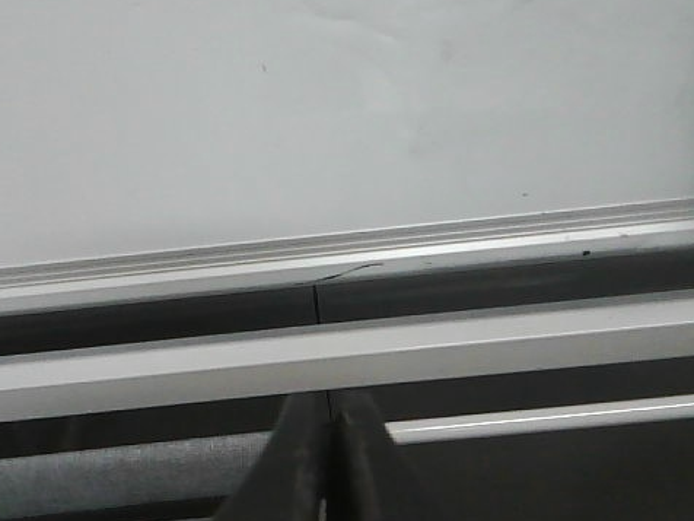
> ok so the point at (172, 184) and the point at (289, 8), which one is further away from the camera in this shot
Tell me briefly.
The point at (172, 184), I'd say.
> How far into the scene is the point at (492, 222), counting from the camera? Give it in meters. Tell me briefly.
Its depth is about 0.268m.
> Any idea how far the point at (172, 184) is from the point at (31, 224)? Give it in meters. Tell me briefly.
About 0.056m.
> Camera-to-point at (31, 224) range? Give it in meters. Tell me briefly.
It's roughly 0.263m from the lens.
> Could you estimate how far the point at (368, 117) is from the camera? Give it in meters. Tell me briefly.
It's 0.241m away.
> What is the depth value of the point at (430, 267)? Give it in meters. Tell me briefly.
Its depth is about 0.273m.
